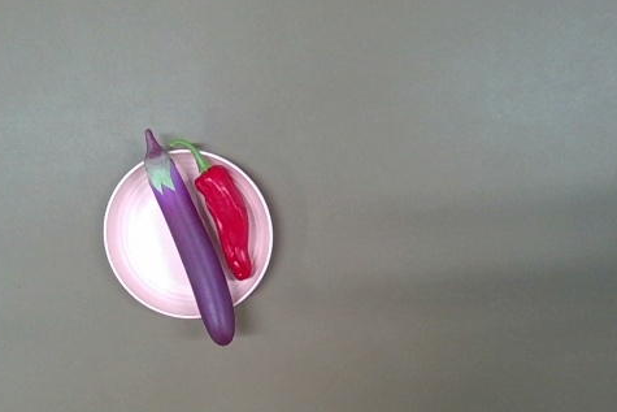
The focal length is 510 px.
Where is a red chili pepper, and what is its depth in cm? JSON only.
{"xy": [226, 217], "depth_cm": 56.1}
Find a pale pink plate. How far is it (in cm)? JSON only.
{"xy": [139, 239], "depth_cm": 60.2}
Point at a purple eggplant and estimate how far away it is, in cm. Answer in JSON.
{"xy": [191, 242], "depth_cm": 55.1}
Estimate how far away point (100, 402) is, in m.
0.657
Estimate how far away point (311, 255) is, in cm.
60.9
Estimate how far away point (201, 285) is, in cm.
55.7
